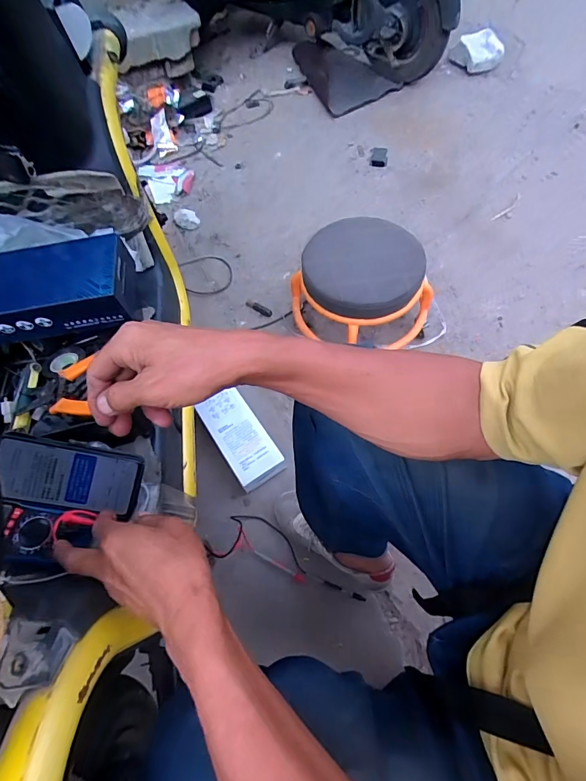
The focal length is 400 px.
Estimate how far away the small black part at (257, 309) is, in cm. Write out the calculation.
Endpoints: (247, 301), (271, 316)
True size ~ 8.0 cm
Size in the image = sqrt((271 - 247)**2 + (316 - 301)**2) = 28 px
Distance = focal length * true size / size in the image = 400 * 8.0 / 28 = 114.3 cm
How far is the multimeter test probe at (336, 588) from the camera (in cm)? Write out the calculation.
Endpoints: (298, 574), (366, 599)
True size ~ 14.3 cm
Size in the image = sqrt((366 - 298)**2 + (599 - 574)**2) = 72 px
Distance = focal length * true size / size in the image = 400 * 14.3 / 72 = 79.4 cm
